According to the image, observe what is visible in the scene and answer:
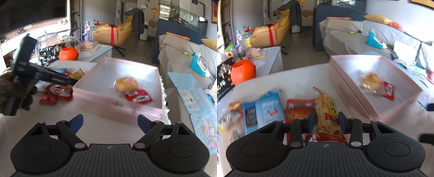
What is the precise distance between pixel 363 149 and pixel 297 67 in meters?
1.43

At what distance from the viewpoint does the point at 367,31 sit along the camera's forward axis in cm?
132.0

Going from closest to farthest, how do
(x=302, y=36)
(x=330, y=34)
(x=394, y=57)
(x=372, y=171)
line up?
(x=372, y=171), (x=394, y=57), (x=330, y=34), (x=302, y=36)

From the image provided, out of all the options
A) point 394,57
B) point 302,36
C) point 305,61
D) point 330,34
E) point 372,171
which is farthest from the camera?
point 302,36

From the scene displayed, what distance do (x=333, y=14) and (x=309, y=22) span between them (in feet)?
3.98

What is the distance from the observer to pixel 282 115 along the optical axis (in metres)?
0.16

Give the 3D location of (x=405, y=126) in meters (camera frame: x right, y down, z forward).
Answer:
(0.187, 0.087, 0.171)

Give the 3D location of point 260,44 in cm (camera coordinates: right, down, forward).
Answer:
(-102.4, -68.8, 125.7)

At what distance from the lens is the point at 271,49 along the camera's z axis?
83.5cm

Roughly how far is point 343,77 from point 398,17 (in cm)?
155.9

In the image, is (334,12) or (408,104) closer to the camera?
(408,104)

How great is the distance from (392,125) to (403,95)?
0.12 meters

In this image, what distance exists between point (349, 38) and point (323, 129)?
1121 millimetres

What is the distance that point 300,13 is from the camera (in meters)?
1.36

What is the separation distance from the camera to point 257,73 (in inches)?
20.13

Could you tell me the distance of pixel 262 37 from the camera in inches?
46.72

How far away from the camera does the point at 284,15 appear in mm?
1342

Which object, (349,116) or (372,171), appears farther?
(349,116)

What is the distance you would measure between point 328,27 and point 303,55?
2.157 feet

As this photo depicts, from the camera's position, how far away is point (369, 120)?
0.14 meters

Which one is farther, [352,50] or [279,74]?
[352,50]

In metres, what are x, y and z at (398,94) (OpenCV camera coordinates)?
(0.223, 0.017, 0.252)

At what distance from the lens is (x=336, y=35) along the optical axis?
1.17 m
